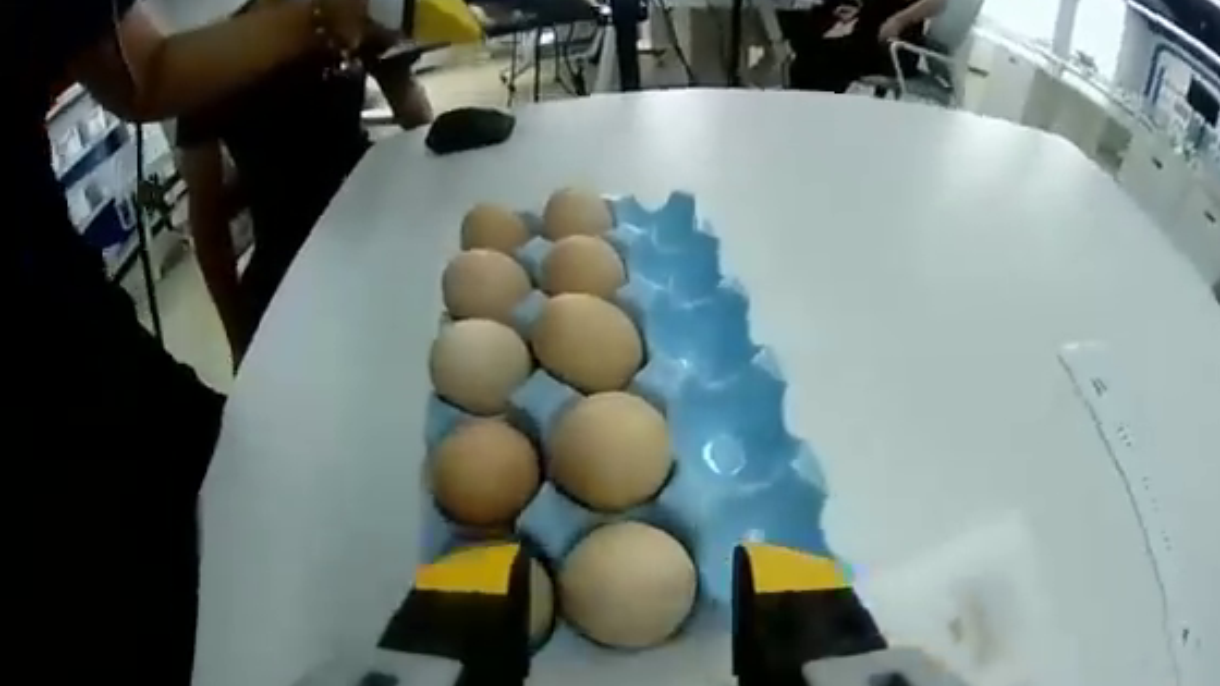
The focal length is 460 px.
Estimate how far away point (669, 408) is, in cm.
16.8
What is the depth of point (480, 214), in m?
0.24
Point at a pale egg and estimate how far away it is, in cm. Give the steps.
Position in the image: (482, 362)
Opposite edges: (456, 403), (500, 325)
Size in pixels = √((500 - 456)² + (403 - 325)²) = 90 px
Physical size ≈ 3.6 cm
Distance = focal length · physical size / size in pixels = 460 · 3.6 / 90 = 18.4 cm
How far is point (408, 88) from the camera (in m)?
0.81
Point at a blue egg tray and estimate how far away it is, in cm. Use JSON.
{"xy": [743, 482], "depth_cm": 16.1}
